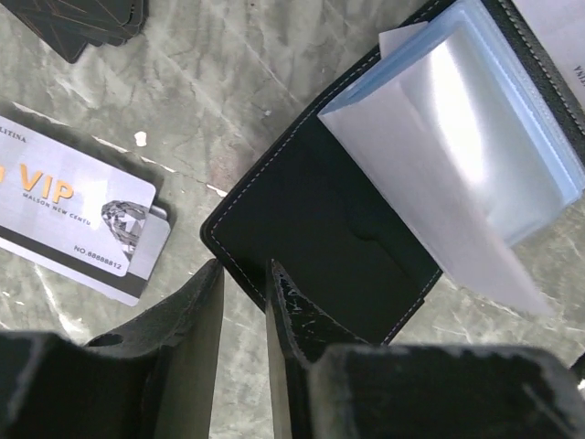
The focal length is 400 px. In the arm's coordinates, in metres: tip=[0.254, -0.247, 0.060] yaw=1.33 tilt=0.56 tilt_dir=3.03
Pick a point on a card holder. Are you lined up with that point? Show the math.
Card holder: pixel (303, 214)
Going straight down, the gripper lands at: (247, 258)
Error right in the picture ≈ 0.022 m
Error up in the picture ≈ 0.015 m
Picture right, in the arm's axes = (cos(yaw), sin(yaw)) = (cos(1.33), sin(1.33)) = (0.238, 0.971)
Picture up, in the arm's axes = (-sin(yaw), cos(yaw)) = (-0.971, 0.238)
Move = error right * picture right + error up * picture up = 0.022 * (0.238, 0.971) + 0.015 * (-0.971, 0.238) = (-0.009, 0.025) m
Goal = tip + move = (0.254, -0.247) + (-0.009, 0.025) = (0.245, -0.222) m
Distance to move = sqrt((-0.009)^2 + 0.025^2) = 0.027 m
Lined up (within 0.02 m)? 0.027 >= 0.02, so no
